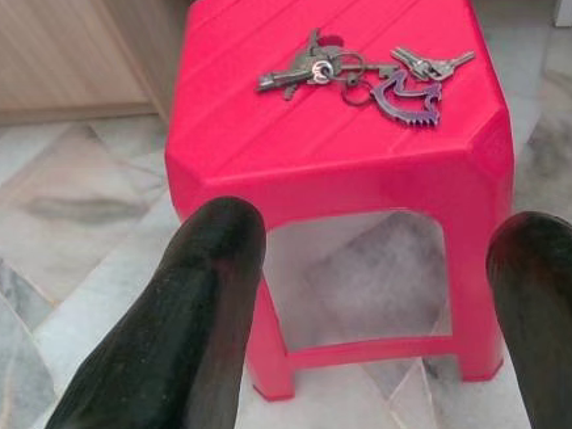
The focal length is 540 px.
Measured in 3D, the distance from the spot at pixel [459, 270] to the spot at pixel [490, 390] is 0.30 m.
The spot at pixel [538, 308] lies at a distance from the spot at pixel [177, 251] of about 0.06 m.
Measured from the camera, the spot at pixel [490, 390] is 0.69 m away.
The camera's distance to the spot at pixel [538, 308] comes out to 0.08 m.
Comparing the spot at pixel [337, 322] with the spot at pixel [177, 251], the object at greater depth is the spot at pixel [337, 322].
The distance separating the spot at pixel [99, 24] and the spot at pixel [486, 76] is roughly 0.69 m.
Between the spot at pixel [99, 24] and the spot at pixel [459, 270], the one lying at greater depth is the spot at pixel [99, 24].
